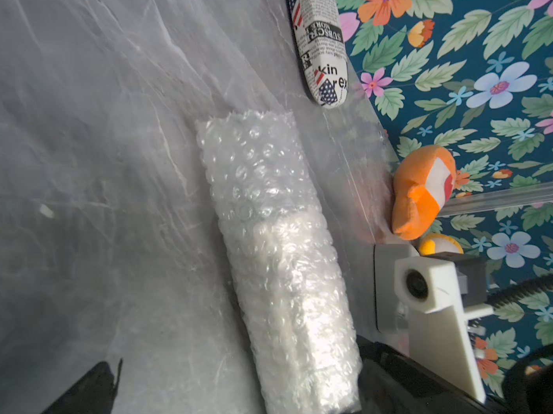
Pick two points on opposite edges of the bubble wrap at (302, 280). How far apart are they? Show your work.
Physical span ≈ 6.2 cm
Edges: (238, 297), (340, 271)
Apparent span = √((340 − 238)² + (297 − 271)²) = 105 px
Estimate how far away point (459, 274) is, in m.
0.175
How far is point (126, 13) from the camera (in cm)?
14.5
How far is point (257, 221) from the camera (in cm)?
14.0
